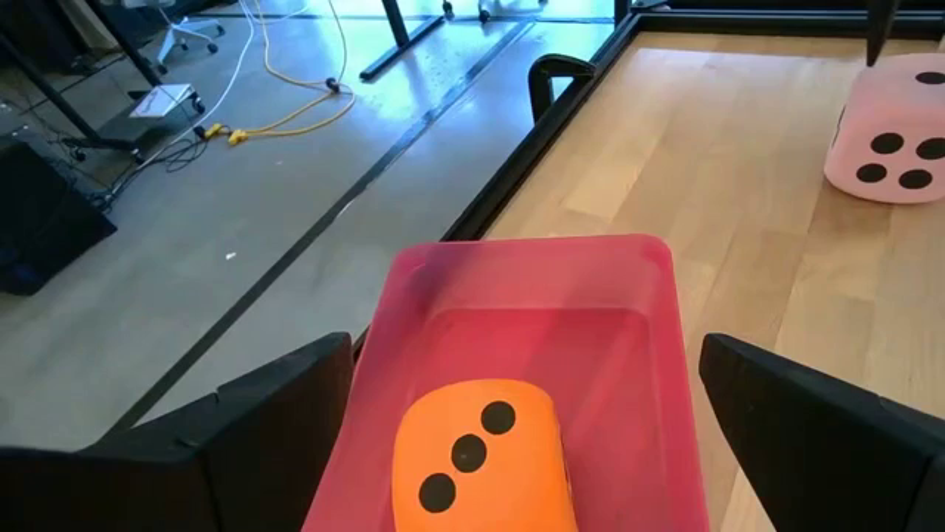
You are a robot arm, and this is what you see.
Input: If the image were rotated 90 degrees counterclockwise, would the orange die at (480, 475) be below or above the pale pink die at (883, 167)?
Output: below
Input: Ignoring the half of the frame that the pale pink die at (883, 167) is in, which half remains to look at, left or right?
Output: left
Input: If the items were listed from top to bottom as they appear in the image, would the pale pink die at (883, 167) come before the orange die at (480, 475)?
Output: yes
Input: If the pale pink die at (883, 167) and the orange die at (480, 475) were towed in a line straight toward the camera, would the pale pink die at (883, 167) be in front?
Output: no
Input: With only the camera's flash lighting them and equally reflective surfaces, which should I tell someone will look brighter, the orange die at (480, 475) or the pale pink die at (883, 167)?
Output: the orange die
